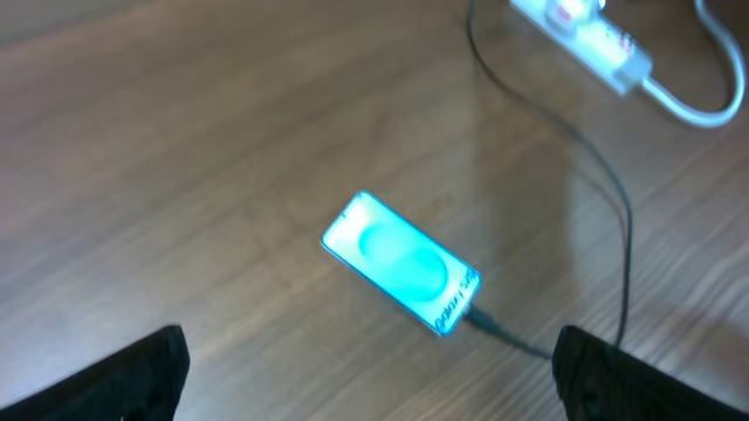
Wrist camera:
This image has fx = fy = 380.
Measured across, the phone comes to 0.067 m.
As the crow flies, the socket at (585, 28) to the phone at (403, 263) is 0.393 m.
The longest measurement of the phone is around 0.148 m.
